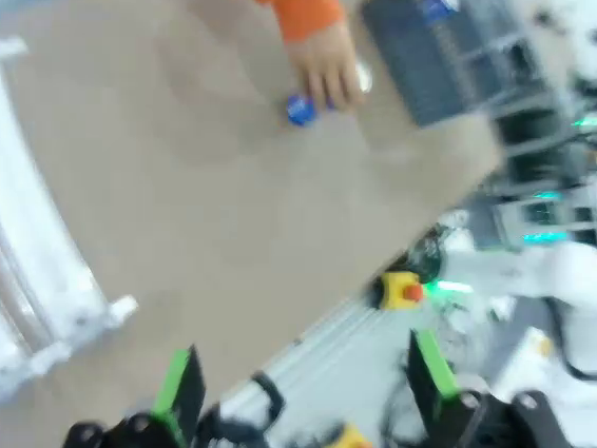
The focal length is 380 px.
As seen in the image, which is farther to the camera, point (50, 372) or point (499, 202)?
point (499, 202)

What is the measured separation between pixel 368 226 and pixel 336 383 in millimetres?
332

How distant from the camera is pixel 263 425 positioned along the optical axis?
615mm

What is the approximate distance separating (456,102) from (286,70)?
1.023 feet

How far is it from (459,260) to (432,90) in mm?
433

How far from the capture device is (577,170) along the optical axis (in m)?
2.01

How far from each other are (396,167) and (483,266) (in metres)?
0.34

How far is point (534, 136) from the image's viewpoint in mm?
2362

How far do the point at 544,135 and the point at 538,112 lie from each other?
0.24 meters

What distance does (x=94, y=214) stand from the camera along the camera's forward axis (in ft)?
1.30

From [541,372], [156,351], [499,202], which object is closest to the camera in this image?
[156,351]

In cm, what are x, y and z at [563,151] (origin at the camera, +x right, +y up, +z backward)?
(188.3, 53.9, -222.8)

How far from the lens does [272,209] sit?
0.52 metres

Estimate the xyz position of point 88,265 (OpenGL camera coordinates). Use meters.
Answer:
(-0.238, -0.044, -0.384)

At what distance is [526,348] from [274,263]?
925mm

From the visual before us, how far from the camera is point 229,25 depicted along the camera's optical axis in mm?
516

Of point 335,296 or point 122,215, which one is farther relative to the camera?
point 335,296

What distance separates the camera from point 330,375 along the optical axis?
709mm

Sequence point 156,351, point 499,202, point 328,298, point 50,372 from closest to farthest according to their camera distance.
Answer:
point 50,372 < point 156,351 < point 328,298 < point 499,202

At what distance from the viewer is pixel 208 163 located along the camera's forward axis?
480 mm

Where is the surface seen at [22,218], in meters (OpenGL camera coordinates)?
(-0.304, 0.009, -0.345)

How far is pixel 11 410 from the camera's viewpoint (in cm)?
30.4

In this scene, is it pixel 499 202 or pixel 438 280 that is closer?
pixel 438 280
